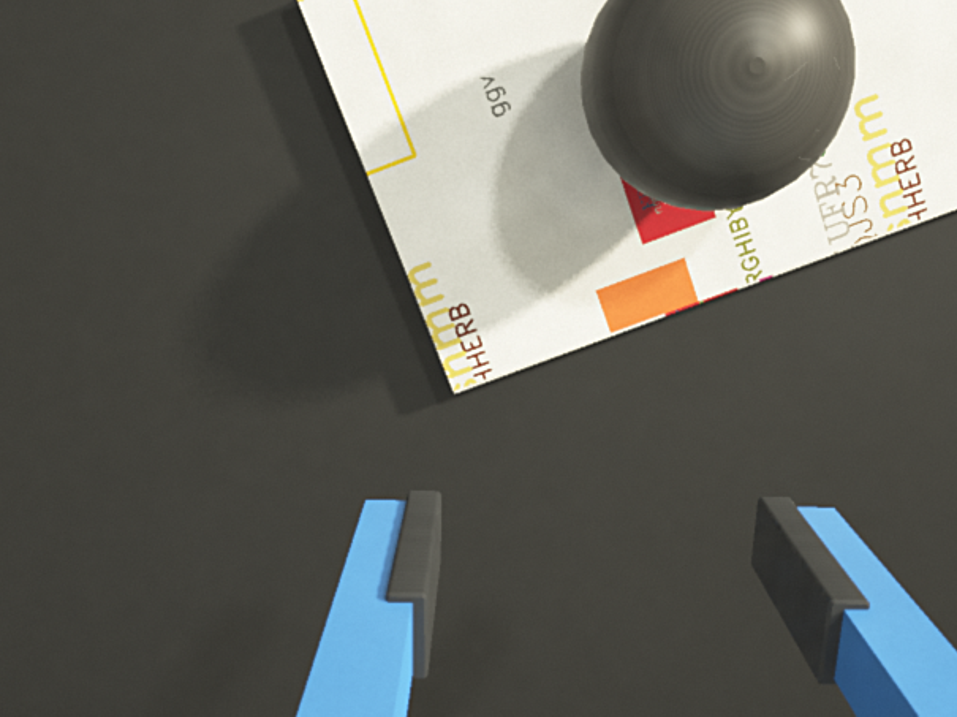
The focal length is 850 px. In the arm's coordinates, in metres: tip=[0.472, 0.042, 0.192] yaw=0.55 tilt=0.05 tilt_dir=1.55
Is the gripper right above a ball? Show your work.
Ball: pixel (717, 76)
Spot straight below the gripper: (546, 382)
Error right in the picture ≈ 0.026 m
Error up in the picture ≈ 0.090 m
Picture right, in the arm's axes = (cos(yaw), sin(yaw)) = (cos(0.55), sin(0.55)) = (0.853, 0.523)
Picture up, in the arm's axes = (-sin(yaw), cos(yaw)) = (-0.523, 0.853)
Move = error right * picture right + error up * picture up = 0.026 * (0.853, 0.523) + 0.090 * (-0.523, 0.853) = (-0.025, 0.090) m
Goal = tip + move = (0.472, 0.042) + (-0.025, 0.090) = (0.447, 0.132) m
Distance to move = sqrt((-0.025)^2 + 0.090^2) = 0.093 m
Lined up (within 0.02 m)? 0.093 >= 0.02, so no
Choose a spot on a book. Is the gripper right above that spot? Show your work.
Book: pixel (535, 184)
Spot straight below the gripper: (546, 382)
Error right in the picture ≈ -0.007 m
Error up in the picture ≈ 0.063 m
Picture right, in the arm's axes = (cos(yaw), sin(yaw)) = (cos(0.55), sin(0.55)) = (0.853, 0.523)
Picture up, in the arm's axes = (-sin(yaw), cos(yaw)) = (-0.523, 0.853)
Move = error right * picture right + error up * picture up = -0.007 * (0.853, 0.523) + 0.063 * (-0.523, 0.853) = (-0.039, 0.050) m
Goal = tip + move = (0.472, 0.042) + (-0.039, 0.050) = (0.433, 0.092) m
Distance to move = sqrt((-0.039)^2 + 0.050^2) = 0.063 m
Lined up (within 0.02 m)? 0.063 >= 0.02, so no
